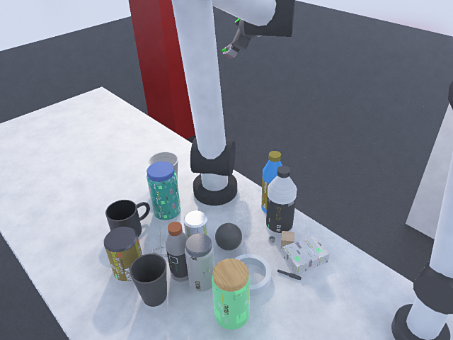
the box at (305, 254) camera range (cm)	90.7
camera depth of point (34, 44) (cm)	464.6
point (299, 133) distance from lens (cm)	297.4
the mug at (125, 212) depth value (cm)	102.5
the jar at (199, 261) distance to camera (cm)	80.1
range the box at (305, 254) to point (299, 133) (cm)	215.3
